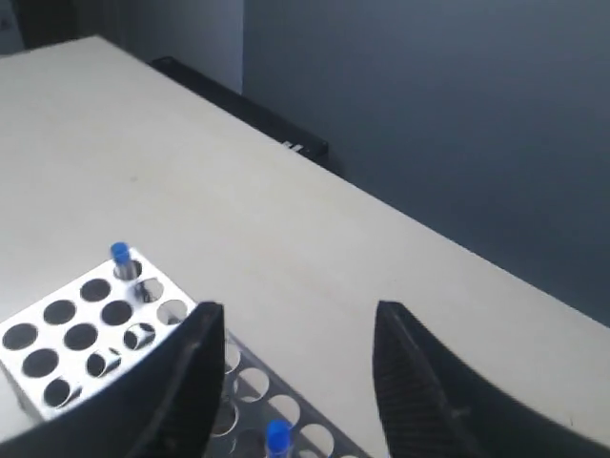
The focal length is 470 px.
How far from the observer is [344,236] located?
0.535 meters

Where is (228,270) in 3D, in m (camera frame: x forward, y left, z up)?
(0.478, 0.077, -0.062)

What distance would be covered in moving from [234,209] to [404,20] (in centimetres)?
46.2

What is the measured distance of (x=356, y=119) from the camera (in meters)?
0.950

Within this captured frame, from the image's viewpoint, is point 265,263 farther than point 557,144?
No

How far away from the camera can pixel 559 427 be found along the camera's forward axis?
68mm

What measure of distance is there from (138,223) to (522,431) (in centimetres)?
49.7

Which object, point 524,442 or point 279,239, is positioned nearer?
point 524,442

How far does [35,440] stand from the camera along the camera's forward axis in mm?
61

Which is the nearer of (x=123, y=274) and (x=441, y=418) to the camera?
(x=441, y=418)

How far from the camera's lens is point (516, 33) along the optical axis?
669 mm

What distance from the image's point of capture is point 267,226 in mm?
533

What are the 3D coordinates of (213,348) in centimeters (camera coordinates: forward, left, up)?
(10.2, 2.0, -3.0)

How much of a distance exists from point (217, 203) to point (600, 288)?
0.602 meters

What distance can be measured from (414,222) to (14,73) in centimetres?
64.5

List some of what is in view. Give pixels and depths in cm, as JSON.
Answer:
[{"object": "rack", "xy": [77, 344], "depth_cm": 30.3}]

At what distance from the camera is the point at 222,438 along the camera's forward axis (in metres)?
0.266

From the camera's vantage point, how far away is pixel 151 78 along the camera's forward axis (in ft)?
2.537
